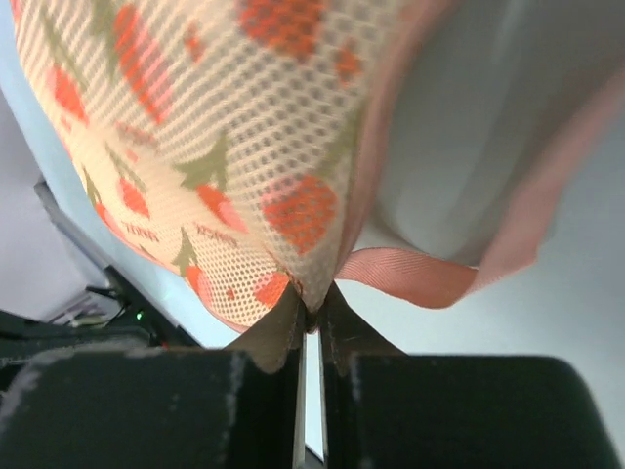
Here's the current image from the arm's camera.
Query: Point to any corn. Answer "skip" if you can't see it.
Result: skip
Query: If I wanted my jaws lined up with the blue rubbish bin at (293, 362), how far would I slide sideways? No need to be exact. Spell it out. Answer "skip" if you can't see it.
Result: skip
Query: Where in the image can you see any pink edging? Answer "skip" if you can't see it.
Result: (410, 278)
